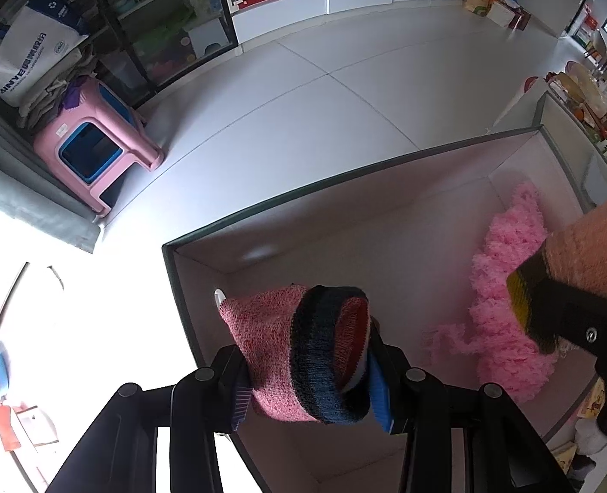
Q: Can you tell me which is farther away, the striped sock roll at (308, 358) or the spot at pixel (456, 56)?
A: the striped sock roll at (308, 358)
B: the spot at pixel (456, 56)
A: B: the spot at pixel (456, 56)
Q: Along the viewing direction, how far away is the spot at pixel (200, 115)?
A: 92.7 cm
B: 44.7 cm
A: A: 92.7 cm
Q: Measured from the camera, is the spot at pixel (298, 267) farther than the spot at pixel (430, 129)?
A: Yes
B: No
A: B: No
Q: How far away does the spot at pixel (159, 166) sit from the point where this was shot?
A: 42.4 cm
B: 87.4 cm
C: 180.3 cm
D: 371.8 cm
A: B: 87.4 cm
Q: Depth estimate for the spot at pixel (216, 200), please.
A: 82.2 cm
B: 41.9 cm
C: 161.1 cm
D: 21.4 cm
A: A: 82.2 cm
